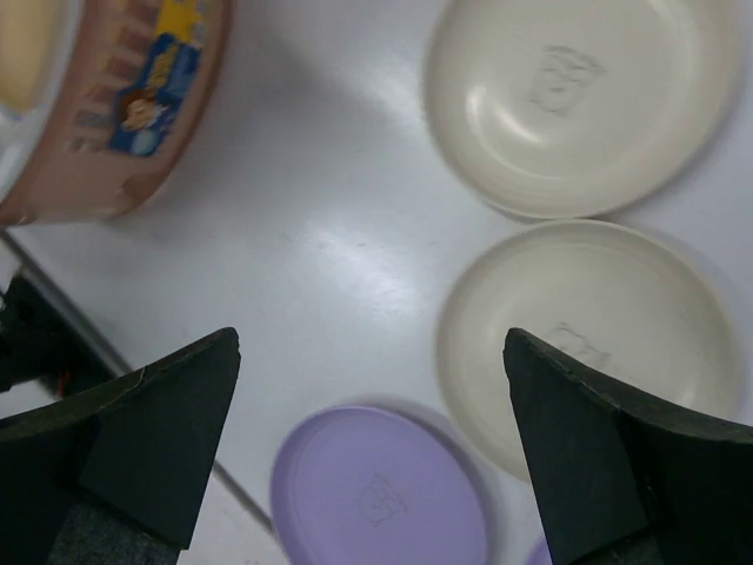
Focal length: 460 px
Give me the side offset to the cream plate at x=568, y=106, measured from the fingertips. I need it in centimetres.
Right by 13.3 cm.
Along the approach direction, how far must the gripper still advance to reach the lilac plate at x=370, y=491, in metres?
Around 0.037 m.
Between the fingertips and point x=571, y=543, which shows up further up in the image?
The fingertips.
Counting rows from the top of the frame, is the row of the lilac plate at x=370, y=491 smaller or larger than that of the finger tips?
Larger.
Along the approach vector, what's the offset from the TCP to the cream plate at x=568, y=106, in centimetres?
Around 22.3 cm.
